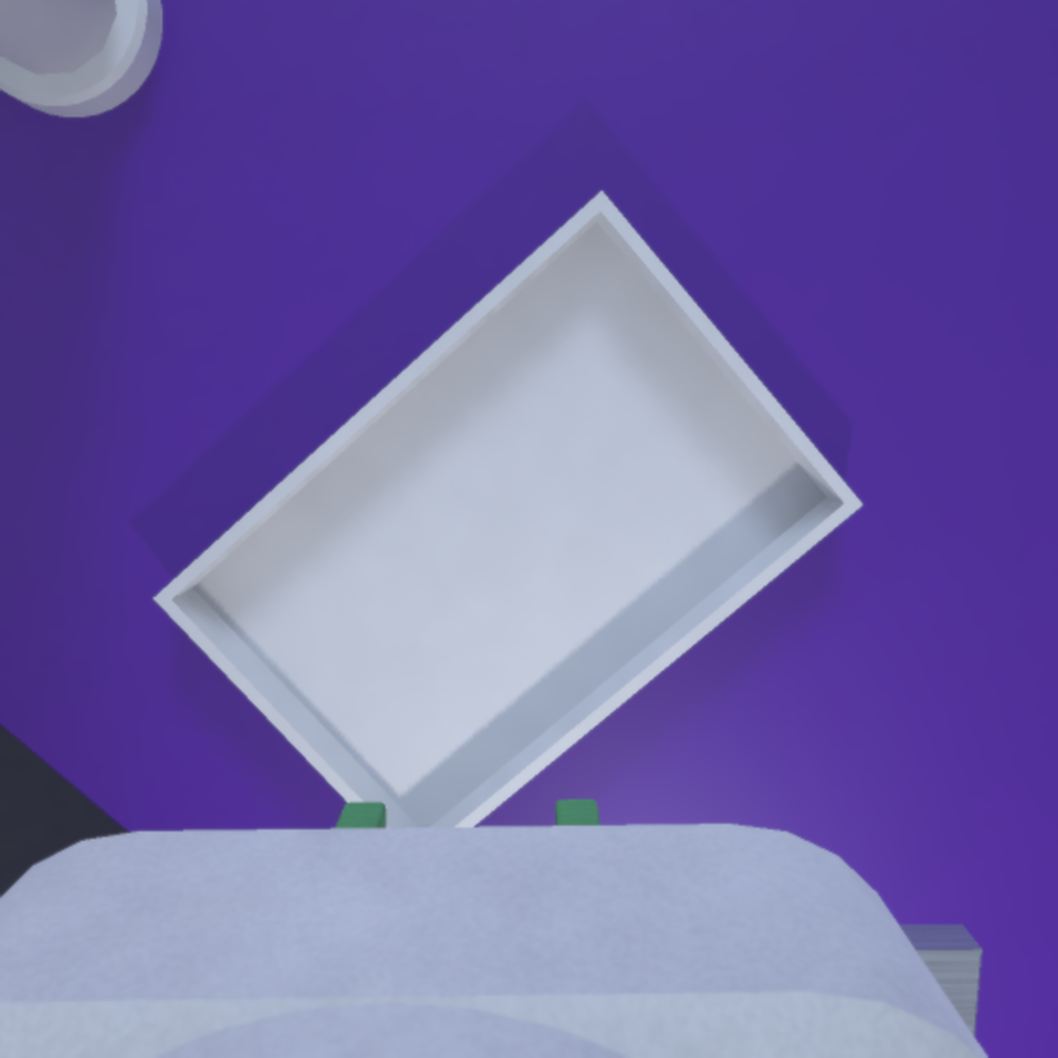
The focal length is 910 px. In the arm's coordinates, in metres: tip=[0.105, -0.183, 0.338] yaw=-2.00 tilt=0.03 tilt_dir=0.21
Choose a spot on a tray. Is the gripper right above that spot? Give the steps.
Tray: pixel (511, 535)
Spot straight below the gripper: (516, 541)
Gap right in the picture ≈ -0.003 m
Gap up in the picture ≈ 0.003 m
Picture right, in the arm's axes = (cos(yaw), sin(yaw)) = (cos(-2.00), sin(-2.00)) = (-0.416, -0.909)
Picture up, in the arm's axes = (-sin(yaw), cos(yaw)) = (0.909, -0.416)
Move = gap right * picture right + gap up * picture up = -0.003 * (-0.416, -0.909) + 0.003 * (0.909, -0.416) = (0.004, 0.001) m
Goal = tip + move = (0.105, -0.183) + (0.004, 0.001) = (0.109, -0.182) m
Length of the move = sqrt(0.004^2 + 0.001^2) = 0.004 m
Lined up (within 0.02 m)? 0.004 < 0.02, so yes
